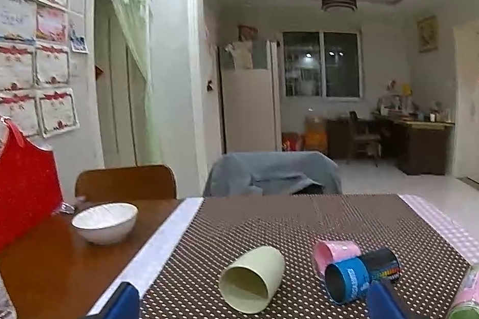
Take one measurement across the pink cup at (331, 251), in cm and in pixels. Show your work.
Real size ≈ 7.1 cm
Opposite edges: (315, 260), (351, 241)
Size in pixels = √((351 − 315)² + (260 − 241)²) = 41 px
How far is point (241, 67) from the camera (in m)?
3.83
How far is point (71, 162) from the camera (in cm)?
135.4
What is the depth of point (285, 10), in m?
4.54
